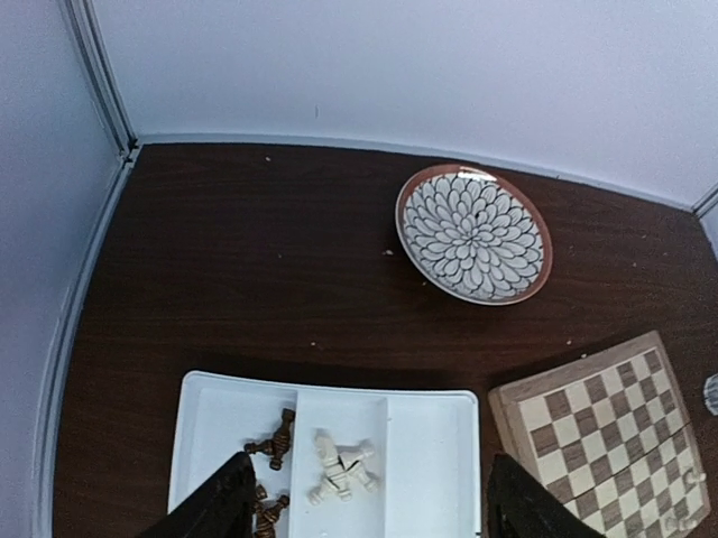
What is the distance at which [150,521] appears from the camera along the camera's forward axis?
0.264 m

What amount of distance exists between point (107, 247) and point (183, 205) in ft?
0.368

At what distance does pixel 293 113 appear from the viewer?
495mm

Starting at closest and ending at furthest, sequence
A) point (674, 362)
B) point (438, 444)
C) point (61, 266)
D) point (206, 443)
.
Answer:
point (206, 443) < point (438, 444) < point (61, 266) < point (674, 362)

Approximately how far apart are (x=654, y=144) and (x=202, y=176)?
74.6cm

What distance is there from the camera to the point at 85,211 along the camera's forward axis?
419mm

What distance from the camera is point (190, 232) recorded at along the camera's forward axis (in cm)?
41.6

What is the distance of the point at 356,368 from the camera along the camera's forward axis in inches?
14.64

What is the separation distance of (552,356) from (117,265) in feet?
1.739

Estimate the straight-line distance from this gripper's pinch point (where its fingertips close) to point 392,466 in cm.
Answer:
26.4

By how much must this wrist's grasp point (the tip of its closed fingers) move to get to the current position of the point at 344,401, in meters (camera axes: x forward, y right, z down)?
(0.248, -0.024, 0.061)

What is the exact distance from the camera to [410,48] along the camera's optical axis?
411 millimetres

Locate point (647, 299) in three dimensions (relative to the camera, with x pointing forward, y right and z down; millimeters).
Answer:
(480, 434, 31)

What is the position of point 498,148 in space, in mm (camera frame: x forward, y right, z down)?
(559, 207, -211)

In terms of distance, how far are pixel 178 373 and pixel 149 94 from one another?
0.393 metres

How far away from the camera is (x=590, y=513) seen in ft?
0.983

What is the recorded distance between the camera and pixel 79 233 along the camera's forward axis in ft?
1.336

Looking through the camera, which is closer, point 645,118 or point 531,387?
point 531,387

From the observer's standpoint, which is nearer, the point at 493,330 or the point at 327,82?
the point at 493,330

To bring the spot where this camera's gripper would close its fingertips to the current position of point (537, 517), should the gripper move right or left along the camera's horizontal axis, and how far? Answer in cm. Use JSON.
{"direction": "right", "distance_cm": 3.3}

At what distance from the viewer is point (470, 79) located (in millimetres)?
449

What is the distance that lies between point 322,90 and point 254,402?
0.397 meters

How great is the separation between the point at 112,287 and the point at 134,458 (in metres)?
0.194

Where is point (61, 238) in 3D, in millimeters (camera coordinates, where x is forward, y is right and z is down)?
(368, -391, -53)

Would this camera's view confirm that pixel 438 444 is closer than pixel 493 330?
Yes

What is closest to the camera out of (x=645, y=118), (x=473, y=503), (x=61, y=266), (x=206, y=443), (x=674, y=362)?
(x=473, y=503)

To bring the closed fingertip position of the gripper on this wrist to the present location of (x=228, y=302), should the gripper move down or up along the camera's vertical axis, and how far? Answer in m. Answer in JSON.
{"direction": "up", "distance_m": 0.029}
